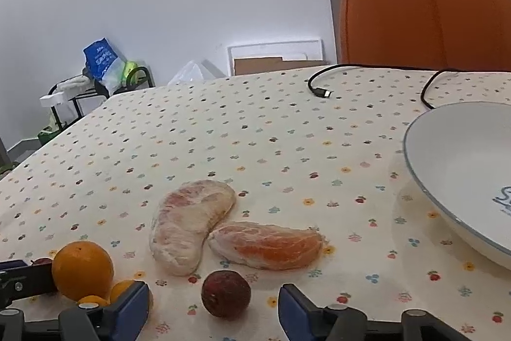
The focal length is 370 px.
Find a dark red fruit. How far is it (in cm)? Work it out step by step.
Location: (225, 293)
Endpoints: (201, 288), (250, 300)
Apparent span = sqrt((250 - 201)**2 + (300 - 288)**2) = 50 px
Real span ~ 2.6 cm
Depth = focal length * real span / apparent span = 370 * 2.6 / 50 = 19.2 cm
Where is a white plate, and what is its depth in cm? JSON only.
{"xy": [461, 152], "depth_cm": 24.4}
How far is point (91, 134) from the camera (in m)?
0.48
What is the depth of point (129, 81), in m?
1.83
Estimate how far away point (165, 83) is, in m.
1.97
